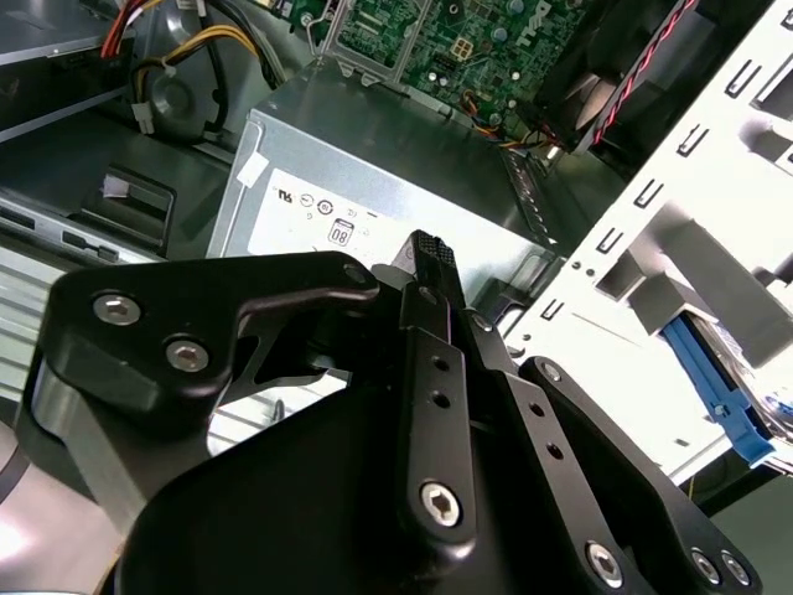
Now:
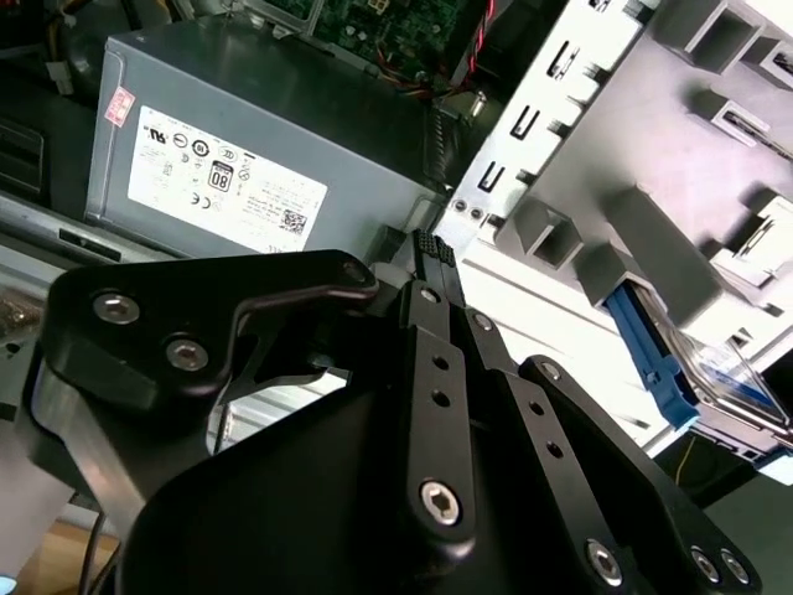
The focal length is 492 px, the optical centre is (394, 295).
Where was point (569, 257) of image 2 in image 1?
[630, 289]
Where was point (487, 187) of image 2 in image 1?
[604, 250]
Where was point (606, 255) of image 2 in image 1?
[661, 285]
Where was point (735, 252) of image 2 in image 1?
[787, 283]
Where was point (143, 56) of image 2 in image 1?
[280, 124]
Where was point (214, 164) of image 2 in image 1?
[337, 221]
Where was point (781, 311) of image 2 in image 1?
out of view
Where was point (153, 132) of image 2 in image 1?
[281, 192]
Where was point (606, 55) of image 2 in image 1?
hidden
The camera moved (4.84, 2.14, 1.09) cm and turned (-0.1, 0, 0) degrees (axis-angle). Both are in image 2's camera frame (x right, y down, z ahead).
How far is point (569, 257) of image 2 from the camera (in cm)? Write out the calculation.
In image 1: (630, 289)
Lens distortion: small
Without the rotation = (630, 289) rotated by (0.1, 0, 0) degrees = (630, 288)
Parallax in x = 630 - 569 = 61 px
Pixels from centre = 630 - 394 = 236 px
Depth = (focal length * move right - pixels from centre * move ahead) / parallax = (492 * 4.84 - 236 * 1.09) / 61 = (2381.28 - 257.24) / 61 = 2124.04 / 61 = 34.8 cm
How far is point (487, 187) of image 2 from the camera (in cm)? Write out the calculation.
In image 1: (604, 250)
Lens distortion: small
Without the rotation = (604, 250) rotated by (0.1, 0, 0) degrees = (604, 249)
Parallax in x = 604 - 487 = 117 px
Pixels from centre = 604 - 394 = 210 px
Depth = (focal length * move right - pixels from centre * move ahead) / parallax = (492 * 4.84 - 210 * 1.09) / 117 = (2381.28 - 228.9) / 117 = 2152.38 / 117 = 18.4 cm
